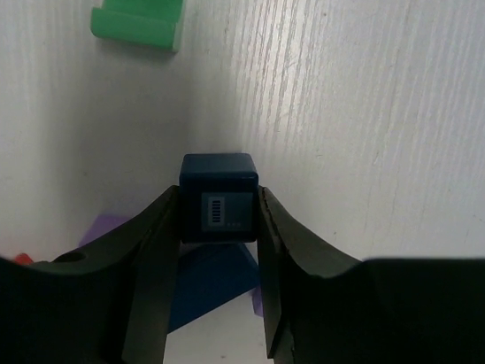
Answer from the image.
Tapping the green notched block at (141, 11) on its left edge sends it which way, toward the centre or away from the centre of the image? -> toward the centre
If a banner gradually covered the image from the top down, which of the green notched block at (141, 11) or the dark blue cube at (218, 182) would be hidden first? -> the green notched block
Wedging a spacer between the green notched block at (141, 11) and the dark blue cube at (218, 182), should it be placed just right or left of the green notched block at (141, 11) in the image? -> right
